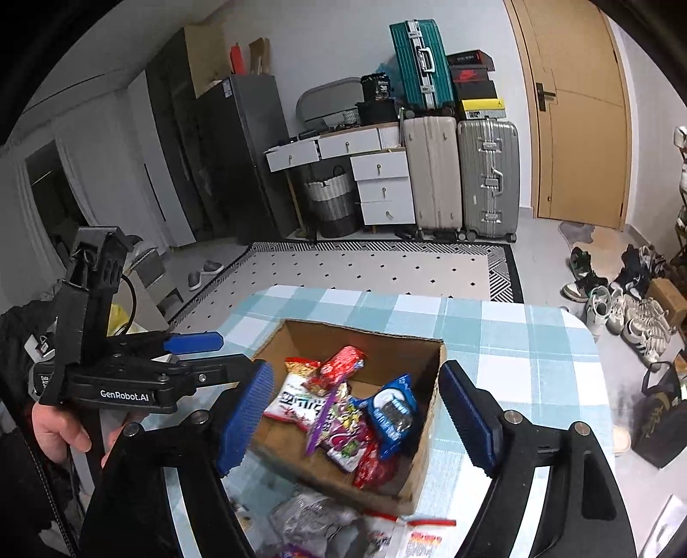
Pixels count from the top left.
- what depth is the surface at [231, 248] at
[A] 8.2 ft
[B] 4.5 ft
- A
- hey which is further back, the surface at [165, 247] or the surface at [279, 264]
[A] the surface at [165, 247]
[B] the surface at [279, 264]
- A
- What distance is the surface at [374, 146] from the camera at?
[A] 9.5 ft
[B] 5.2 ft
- B
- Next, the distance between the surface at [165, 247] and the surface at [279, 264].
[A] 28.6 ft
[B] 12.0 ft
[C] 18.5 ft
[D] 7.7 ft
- D
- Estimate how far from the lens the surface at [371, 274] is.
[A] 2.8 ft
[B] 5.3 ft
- B
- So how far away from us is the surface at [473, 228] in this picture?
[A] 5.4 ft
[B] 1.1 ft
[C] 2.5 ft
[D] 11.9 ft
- A
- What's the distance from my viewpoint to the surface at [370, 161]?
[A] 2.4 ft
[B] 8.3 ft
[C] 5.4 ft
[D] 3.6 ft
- C
